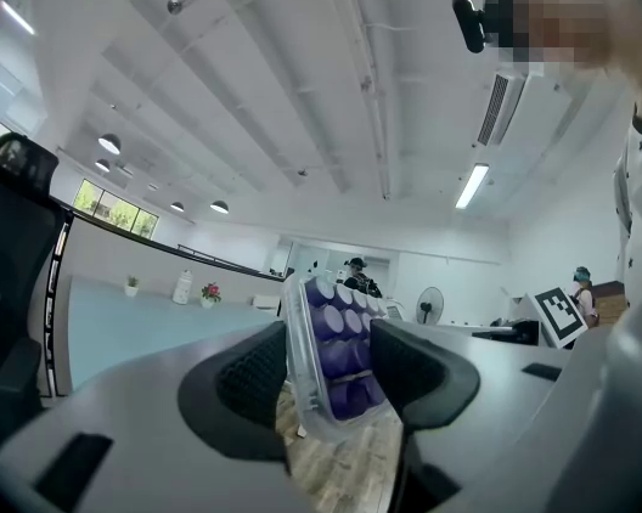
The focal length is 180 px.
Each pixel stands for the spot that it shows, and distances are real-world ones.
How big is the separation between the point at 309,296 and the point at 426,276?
409.5cm

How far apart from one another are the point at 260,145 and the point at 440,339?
169.36 inches

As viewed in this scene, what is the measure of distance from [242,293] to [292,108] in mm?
2705

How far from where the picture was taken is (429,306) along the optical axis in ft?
10.289

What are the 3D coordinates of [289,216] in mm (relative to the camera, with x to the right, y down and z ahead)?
(-863, -1083, 4940)

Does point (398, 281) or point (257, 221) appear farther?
point (257, 221)

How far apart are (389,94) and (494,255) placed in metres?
3.739

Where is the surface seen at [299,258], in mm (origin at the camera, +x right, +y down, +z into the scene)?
(-654, 61, 5633)

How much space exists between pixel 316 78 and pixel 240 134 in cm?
213.4

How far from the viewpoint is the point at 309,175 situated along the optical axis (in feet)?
14.078

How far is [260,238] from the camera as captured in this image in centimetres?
525.0

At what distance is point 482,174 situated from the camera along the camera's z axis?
1799mm

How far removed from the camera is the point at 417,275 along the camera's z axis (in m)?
3.610

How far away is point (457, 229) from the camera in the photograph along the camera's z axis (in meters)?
3.405

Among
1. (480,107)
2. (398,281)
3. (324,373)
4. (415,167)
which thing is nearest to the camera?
(324,373)

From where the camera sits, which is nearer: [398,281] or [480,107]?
[480,107]

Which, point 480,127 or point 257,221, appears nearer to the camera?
point 480,127

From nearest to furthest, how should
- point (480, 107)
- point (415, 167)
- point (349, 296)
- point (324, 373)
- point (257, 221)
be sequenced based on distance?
point (324, 373), point (349, 296), point (480, 107), point (415, 167), point (257, 221)

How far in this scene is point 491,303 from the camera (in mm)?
2889

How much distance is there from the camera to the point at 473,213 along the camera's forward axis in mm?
3249

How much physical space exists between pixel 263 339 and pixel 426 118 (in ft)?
10.202

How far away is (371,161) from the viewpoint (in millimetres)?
3235

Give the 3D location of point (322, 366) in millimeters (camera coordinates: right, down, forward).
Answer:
(1, 57, 89)
